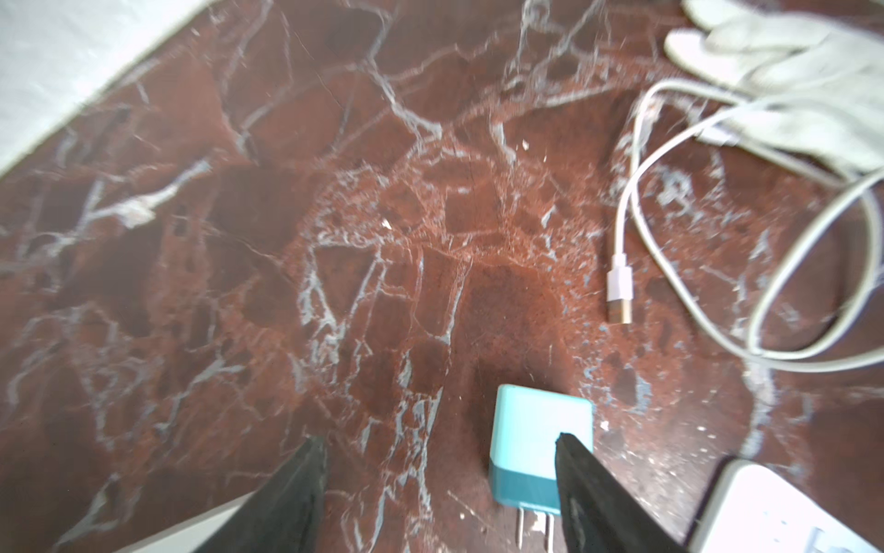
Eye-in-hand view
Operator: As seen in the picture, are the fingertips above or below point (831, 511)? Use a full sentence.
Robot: In the picture, the fingertips are above point (831, 511).
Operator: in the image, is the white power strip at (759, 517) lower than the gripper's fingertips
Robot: Yes.
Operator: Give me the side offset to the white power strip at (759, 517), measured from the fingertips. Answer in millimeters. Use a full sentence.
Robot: Compared with the fingertips, the white power strip at (759, 517) sits off to the side by 145 mm right.
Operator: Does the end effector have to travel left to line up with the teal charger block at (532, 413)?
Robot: No
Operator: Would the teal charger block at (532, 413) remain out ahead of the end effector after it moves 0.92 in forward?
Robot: Yes
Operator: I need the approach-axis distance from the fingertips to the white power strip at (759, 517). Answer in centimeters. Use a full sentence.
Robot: Along where the gripper points, the separation between its tips and the white power strip at (759, 517) is 1.6 cm.
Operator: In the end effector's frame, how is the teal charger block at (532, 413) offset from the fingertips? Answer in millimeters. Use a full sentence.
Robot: The gripper should go 41 mm right, 24 mm down and 34 mm forward.
